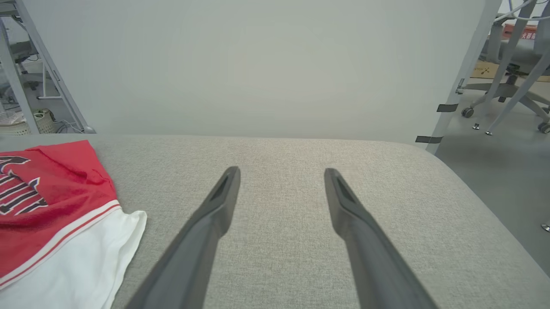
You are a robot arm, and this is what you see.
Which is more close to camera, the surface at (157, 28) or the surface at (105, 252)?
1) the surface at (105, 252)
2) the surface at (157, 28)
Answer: 1
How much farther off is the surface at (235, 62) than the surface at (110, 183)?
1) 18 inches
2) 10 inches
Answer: 2
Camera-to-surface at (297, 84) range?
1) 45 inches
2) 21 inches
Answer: 2
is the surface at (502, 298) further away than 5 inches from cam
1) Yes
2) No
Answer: 1
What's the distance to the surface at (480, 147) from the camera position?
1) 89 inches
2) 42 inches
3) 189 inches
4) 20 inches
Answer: 2
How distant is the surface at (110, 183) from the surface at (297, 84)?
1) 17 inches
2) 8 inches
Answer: 1
